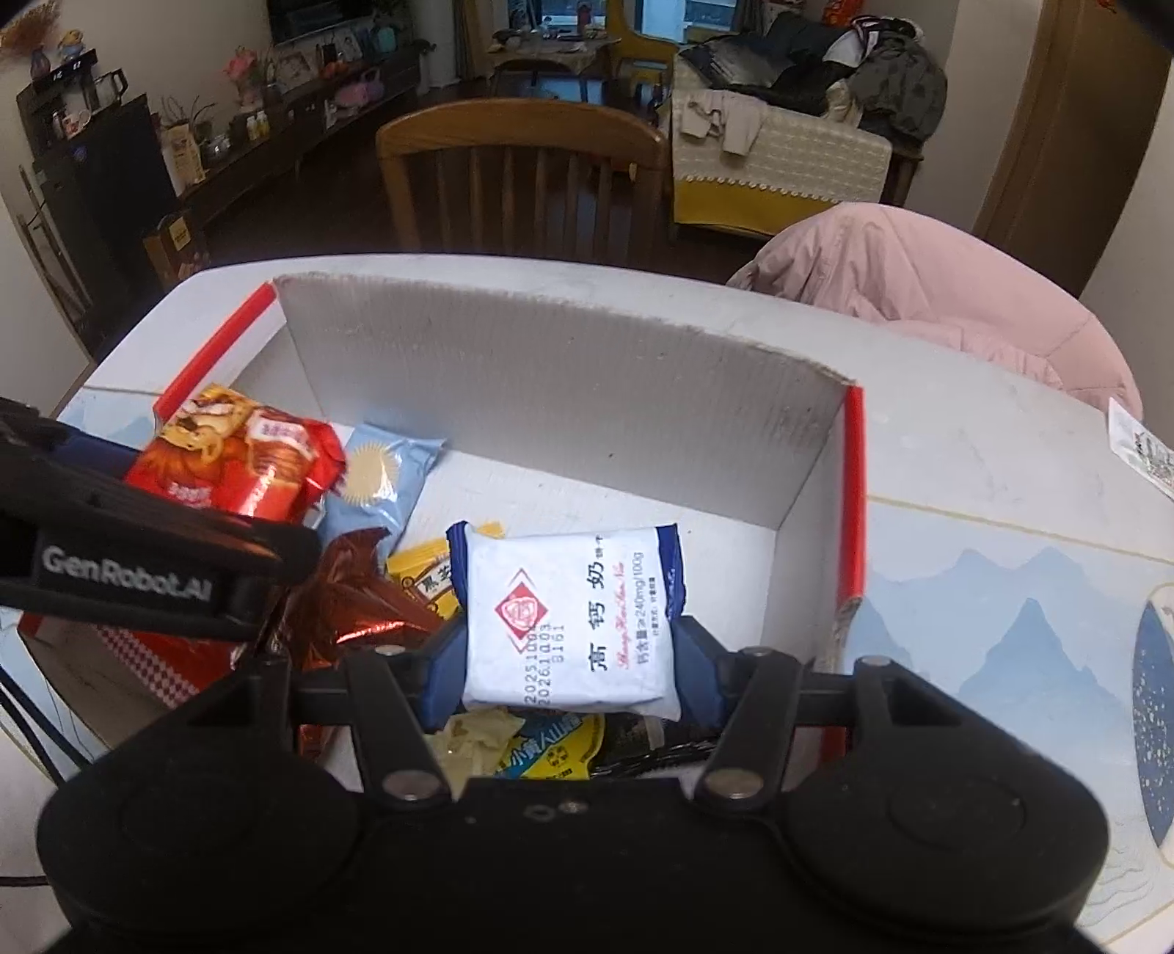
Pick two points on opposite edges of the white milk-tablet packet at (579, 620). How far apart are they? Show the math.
Physical size ~ 5.4 cm
Edges: (467, 619), (670, 622)
Size in the image = sqrt((670 - 467)**2 + (622 - 619)**2) = 203 px
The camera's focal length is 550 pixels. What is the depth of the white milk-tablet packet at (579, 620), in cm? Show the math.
Distance = focal length * physical size / size in the image = 550 * 5.4 / 203 = 14.6 cm
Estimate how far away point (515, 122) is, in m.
0.667
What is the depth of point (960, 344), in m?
0.450
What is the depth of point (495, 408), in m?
0.267
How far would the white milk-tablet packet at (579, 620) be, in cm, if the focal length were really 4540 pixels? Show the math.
Distance = focal length * physical size / size in the image = 4540 * 5.4 / 203 = 120.8 cm
